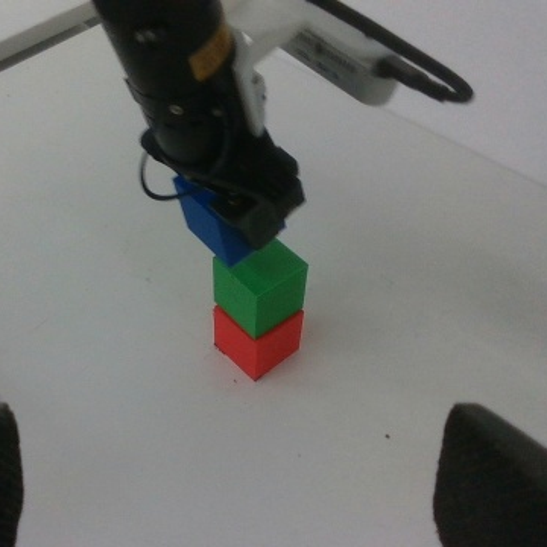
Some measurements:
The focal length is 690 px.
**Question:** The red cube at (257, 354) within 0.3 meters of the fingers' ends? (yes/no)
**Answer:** No

